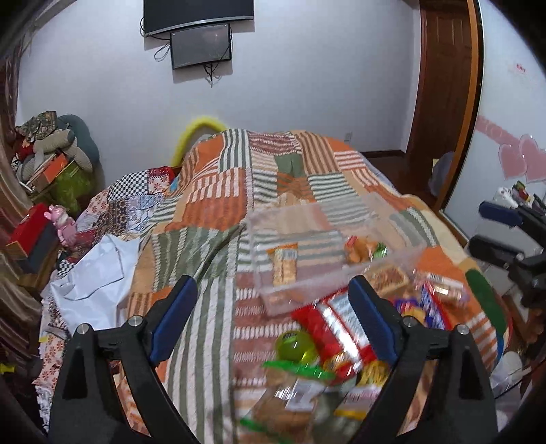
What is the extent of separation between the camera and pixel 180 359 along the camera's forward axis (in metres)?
0.23

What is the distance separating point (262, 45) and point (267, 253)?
1.48 metres

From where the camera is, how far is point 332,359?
0.18 meters

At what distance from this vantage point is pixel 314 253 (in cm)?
36.5

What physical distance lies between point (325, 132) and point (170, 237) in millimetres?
1700

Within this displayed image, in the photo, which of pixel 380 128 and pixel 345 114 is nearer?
pixel 345 114

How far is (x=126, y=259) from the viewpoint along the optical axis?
523 mm

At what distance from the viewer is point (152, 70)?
3.163ft

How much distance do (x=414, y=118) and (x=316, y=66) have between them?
50.23 inches

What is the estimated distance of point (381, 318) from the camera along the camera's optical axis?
72mm

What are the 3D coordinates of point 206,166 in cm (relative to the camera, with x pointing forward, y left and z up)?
(67.1, 22.9, 18.6)

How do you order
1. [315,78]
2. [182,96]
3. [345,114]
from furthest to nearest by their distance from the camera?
1. [345,114]
2. [315,78]
3. [182,96]

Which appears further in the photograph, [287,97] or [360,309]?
[287,97]

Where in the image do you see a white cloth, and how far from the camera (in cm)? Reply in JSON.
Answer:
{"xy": [99, 273], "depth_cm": 45.6}

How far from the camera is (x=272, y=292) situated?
0.24m

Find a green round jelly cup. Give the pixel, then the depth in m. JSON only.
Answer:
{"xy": [295, 346], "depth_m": 0.199}

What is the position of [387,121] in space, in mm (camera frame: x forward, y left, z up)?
(1803, -1198, 1050)

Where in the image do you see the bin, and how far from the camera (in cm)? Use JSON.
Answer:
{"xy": [327, 246], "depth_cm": 37.7}

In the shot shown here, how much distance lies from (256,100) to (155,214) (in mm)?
1221

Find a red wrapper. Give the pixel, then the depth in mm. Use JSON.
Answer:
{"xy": [336, 322], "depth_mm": 212}

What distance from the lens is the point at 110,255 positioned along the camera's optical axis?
50.6 cm
